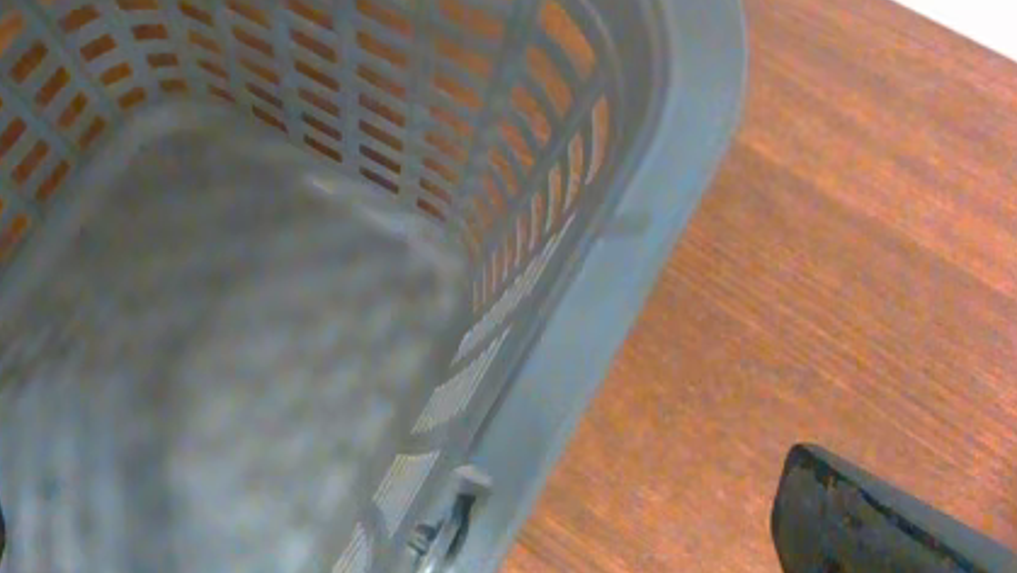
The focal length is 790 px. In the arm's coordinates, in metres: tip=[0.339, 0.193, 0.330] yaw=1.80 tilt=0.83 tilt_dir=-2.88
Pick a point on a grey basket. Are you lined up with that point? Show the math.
Grey basket: pixel (20, 6)
Where the gripper would land if lowered straight down: (399, 505)
Offset right in the picture ≈ -0.169 m
Offset up in the picture ≈ 0.205 m
Picture right, in the arm's axes = (cos(yaw), sin(yaw)) = (cos(1.80), sin(1.80)) = (-0.227, 0.974)
Picture up, in the arm's axes = (-sin(yaw), cos(yaw)) = (-0.974, -0.227)
Move = offset right × picture right + offset up × picture up = -0.169 × (-0.227, 0.974) + 0.205 × (-0.974, -0.227) = (-0.161, -0.211) m
Goal = tip + move = (0.339, 0.193) + (-0.161, -0.211) = (0.178, -0.018) m
Length of the move = √((-0.161)² + (-0.211)²) = 0.265 m
Lined up (within 0.02 m)? 0.265 ≥ 0.02, so no
